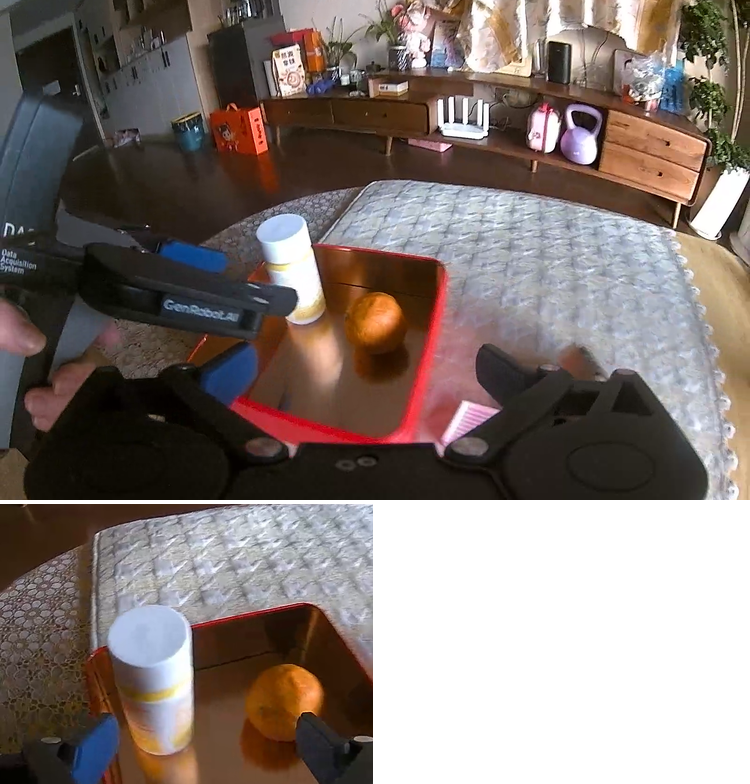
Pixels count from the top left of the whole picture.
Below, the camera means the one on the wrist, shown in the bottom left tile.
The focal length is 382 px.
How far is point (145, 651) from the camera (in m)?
0.187
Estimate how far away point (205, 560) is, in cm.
42.1
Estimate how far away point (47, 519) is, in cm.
147.2
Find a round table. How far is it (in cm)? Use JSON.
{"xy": [8, 636], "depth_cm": 35.3}
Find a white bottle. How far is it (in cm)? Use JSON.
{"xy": [153, 677], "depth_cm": 18.7}
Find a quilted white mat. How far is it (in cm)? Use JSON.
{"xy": [262, 555], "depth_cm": 43.7}
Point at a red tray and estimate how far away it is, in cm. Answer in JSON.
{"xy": [338, 646], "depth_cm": 26.8}
